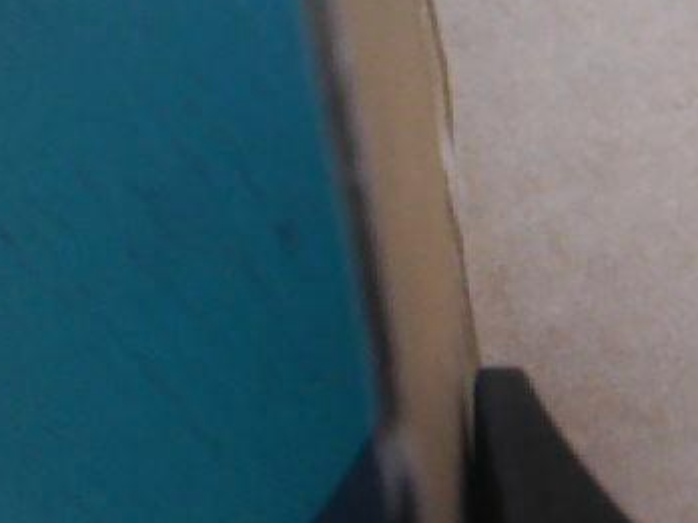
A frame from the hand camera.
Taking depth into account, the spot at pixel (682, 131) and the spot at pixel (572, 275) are 4 centimeters apart.
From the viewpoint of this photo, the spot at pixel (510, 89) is 22 centimeters away.
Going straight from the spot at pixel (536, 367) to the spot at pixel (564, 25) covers 8 centimeters.
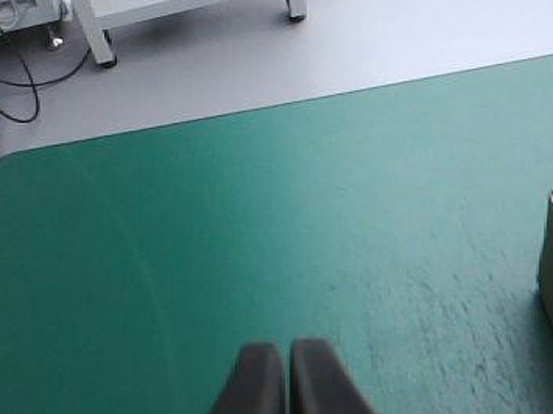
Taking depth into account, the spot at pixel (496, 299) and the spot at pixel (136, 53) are 185 centimeters apart.
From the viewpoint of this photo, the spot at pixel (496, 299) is 61 centimeters away.
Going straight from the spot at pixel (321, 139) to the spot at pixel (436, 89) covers 13 centimeters.
